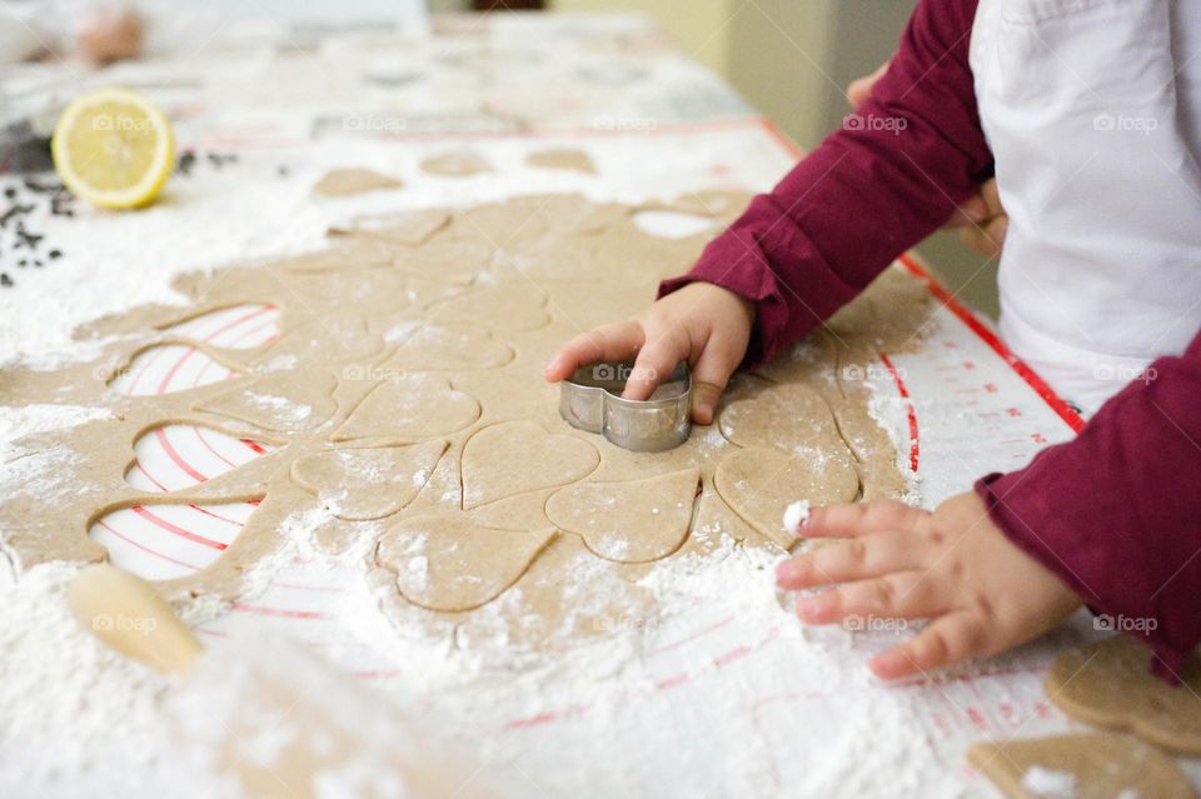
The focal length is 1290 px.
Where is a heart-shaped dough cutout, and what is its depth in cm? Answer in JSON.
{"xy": [457, 559], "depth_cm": 43.1}
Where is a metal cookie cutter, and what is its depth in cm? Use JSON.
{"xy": [628, 415], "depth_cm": 48.8}
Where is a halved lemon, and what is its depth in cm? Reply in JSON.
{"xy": [114, 148], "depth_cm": 71.9}
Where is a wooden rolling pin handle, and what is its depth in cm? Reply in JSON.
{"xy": [131, 618], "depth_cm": 38.1}
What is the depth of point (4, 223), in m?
0.695
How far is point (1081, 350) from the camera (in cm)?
54.2
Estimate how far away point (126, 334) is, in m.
0.577
